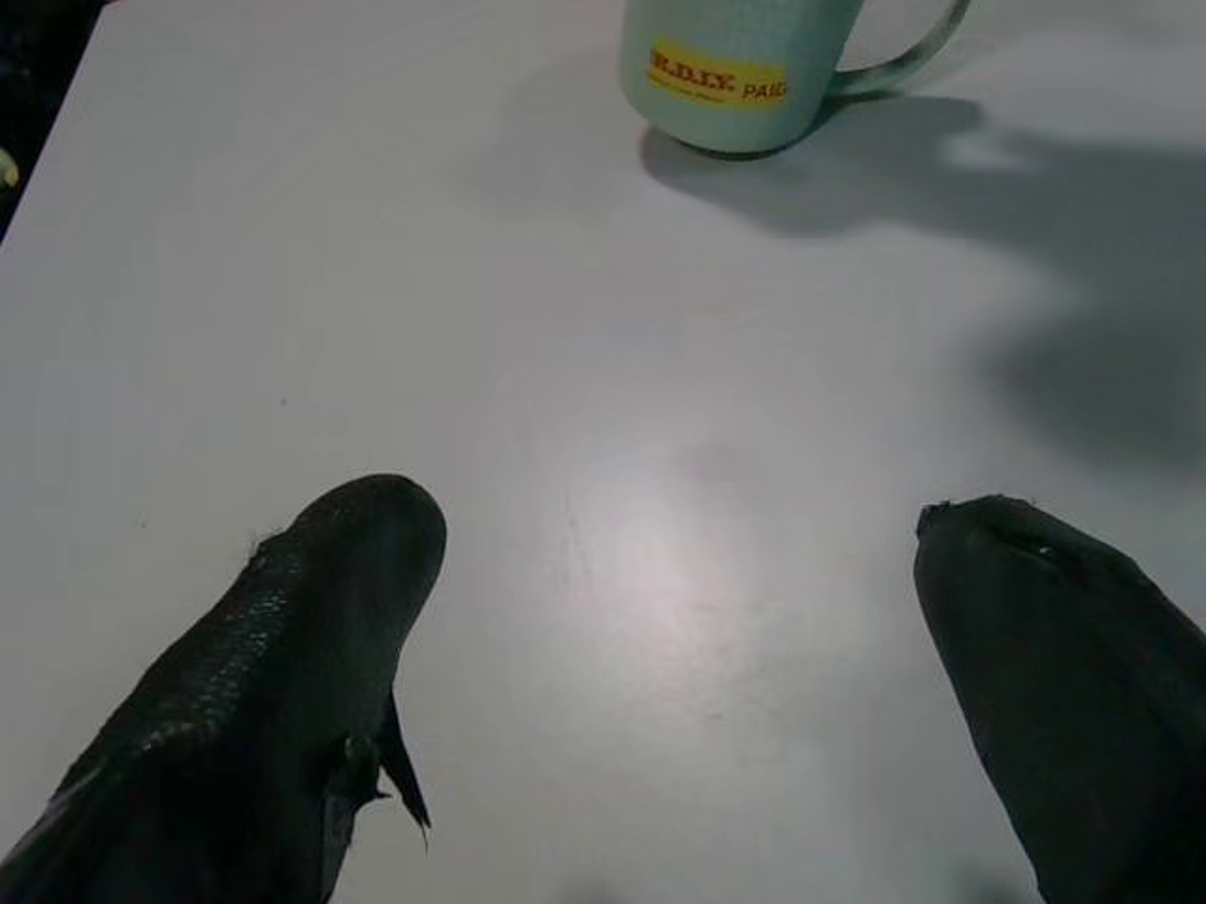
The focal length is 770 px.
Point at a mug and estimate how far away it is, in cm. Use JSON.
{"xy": [735, 76], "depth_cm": 23.5}
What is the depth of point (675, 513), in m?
0.21
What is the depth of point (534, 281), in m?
0.26
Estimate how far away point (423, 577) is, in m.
0.10
